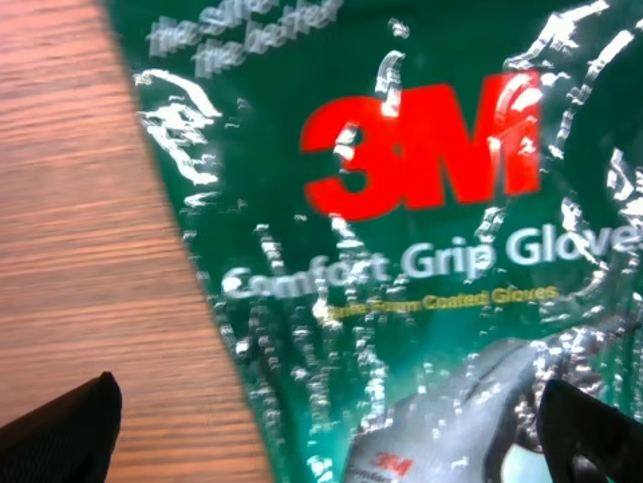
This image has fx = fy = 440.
Determine whether point (x=142, y=297) is located at a distance greater than 7 cm from the camera.
Yes.
What's the depth to point (x=217, y=374)? (Unit: cm)
14.9
i need the depth for point (x=148, y=70)
(Unit: cm)
11.4
